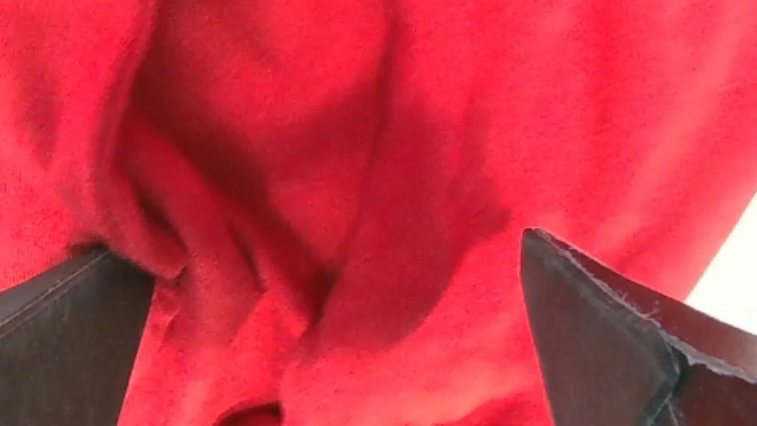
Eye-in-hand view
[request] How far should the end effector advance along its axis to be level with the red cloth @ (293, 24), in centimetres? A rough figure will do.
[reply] 2 cm
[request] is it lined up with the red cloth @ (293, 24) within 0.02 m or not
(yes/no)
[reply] No
